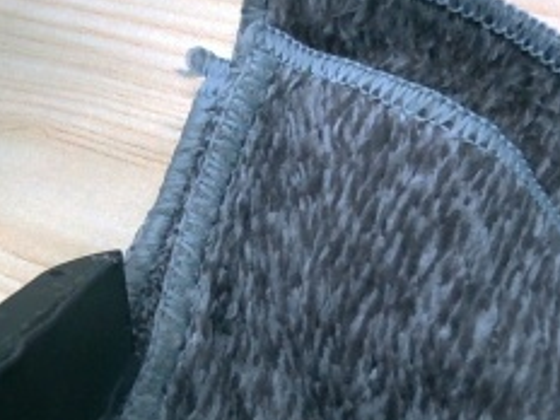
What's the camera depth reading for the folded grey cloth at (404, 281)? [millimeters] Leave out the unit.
76

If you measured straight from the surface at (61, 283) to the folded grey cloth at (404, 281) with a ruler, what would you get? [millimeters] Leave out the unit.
47

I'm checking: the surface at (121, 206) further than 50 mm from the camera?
yes

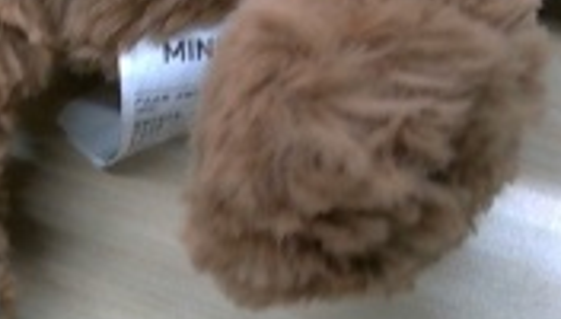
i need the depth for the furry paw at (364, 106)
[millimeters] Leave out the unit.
90

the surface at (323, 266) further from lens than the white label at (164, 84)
no

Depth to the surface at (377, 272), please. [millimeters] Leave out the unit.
101

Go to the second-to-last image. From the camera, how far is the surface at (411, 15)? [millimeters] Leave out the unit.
82

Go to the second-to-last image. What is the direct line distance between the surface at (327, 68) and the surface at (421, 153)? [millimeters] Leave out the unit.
21

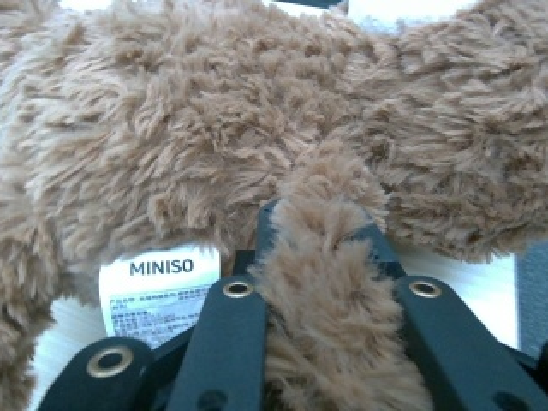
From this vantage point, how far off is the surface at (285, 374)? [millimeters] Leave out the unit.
65

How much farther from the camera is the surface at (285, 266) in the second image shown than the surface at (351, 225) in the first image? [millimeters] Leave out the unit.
21

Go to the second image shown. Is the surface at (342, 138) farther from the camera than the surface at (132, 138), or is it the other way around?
surface at (132, 138)

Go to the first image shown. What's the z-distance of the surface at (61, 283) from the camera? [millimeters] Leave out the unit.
72

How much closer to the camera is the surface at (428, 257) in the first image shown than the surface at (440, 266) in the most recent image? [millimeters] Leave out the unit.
148

